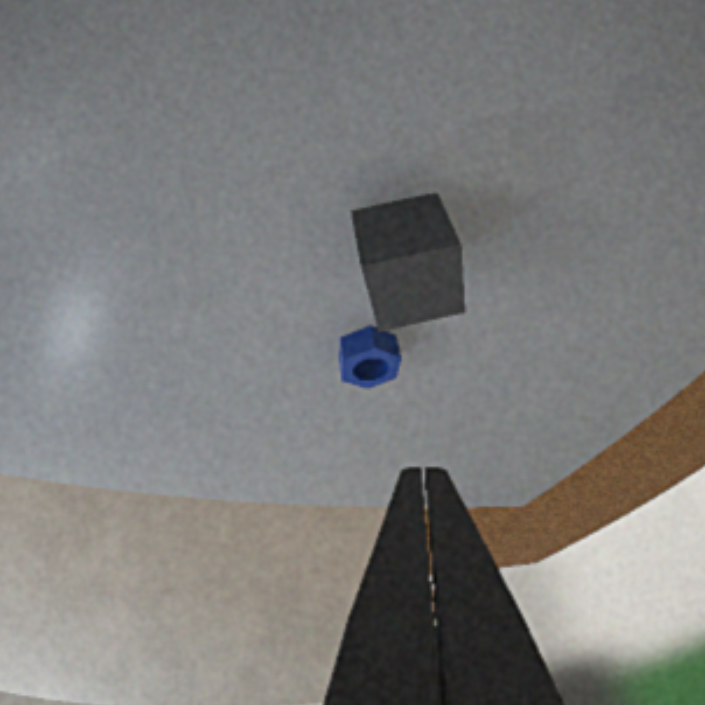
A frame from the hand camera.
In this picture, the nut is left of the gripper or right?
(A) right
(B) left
(B)
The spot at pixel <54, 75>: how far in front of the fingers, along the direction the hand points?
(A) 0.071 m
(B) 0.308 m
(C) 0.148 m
(A)
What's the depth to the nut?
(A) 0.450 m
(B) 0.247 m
(B)
